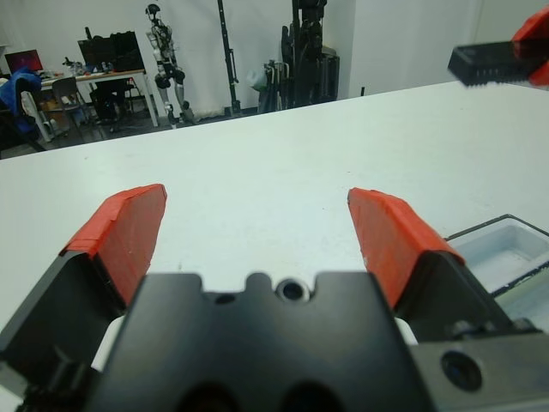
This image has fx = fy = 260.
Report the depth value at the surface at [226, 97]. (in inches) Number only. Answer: 110
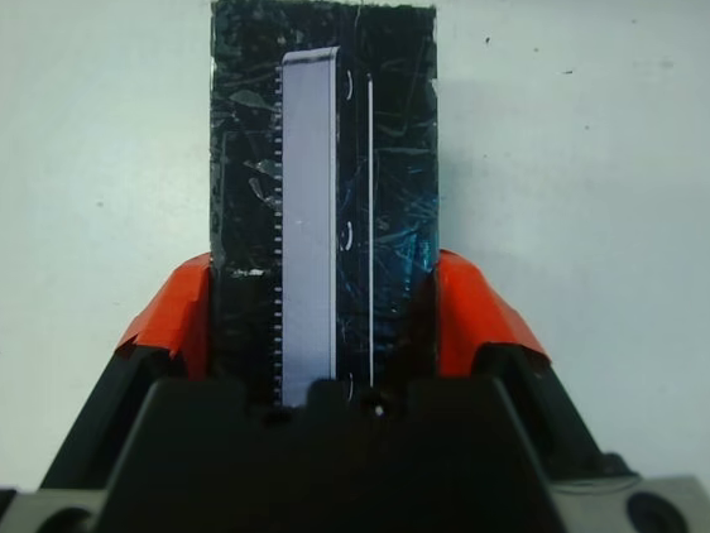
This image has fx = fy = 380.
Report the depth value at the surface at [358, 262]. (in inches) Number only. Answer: 4
